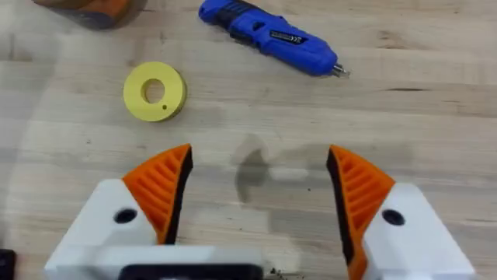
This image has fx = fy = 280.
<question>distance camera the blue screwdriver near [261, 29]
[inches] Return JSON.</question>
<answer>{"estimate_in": 14.9}</answer>
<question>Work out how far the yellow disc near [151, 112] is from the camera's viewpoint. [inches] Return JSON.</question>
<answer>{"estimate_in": 16.1}</answer>
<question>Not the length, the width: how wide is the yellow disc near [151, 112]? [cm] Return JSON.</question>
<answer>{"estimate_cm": 9.1}</answer>
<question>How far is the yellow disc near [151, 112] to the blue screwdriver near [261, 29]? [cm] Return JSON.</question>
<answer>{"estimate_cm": 19.3}</answer>
